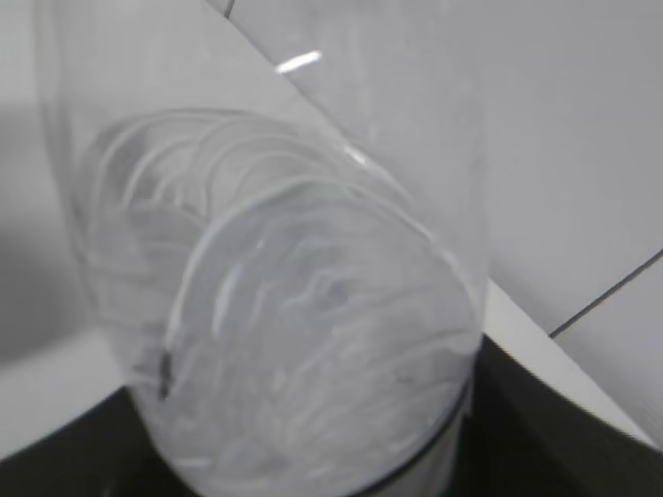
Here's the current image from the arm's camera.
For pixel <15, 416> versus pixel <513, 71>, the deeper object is pixel <513, 71>.
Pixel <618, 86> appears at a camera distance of 13 inches.
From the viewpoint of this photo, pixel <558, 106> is 14 inches away.
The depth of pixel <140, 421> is 3 inches.
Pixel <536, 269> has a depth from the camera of 15 inches.
